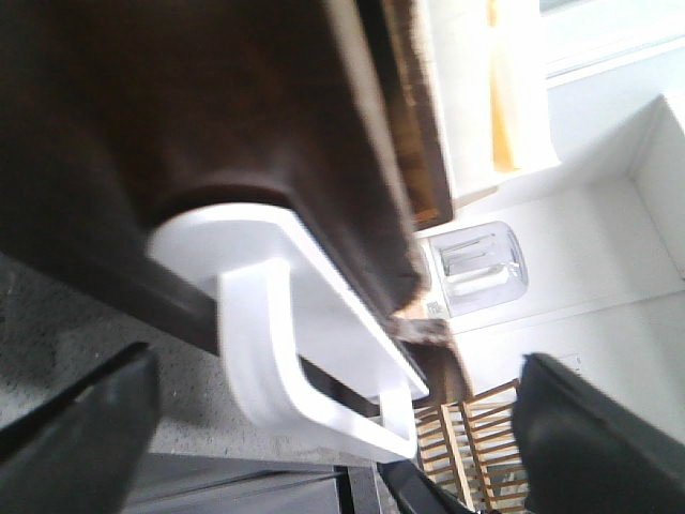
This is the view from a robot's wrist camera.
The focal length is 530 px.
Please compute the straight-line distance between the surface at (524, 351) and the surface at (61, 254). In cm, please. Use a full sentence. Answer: The surface at (61, 254) lies at a distance from the surface at (524, 351) of about 145.4cm.
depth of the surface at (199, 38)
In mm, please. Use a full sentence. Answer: Looking through the camera, the surface at (199, 38) is about 75mm away.
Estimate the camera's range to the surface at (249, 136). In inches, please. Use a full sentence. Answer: The camera sees the surface at (249, 136) at a depth of 3.8in.
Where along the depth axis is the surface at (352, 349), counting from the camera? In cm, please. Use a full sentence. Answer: The range from the camera to the surface at (352, 349) is 18.7cm.
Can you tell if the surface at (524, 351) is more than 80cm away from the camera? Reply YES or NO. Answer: YES
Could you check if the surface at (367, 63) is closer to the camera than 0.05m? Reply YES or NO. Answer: NO
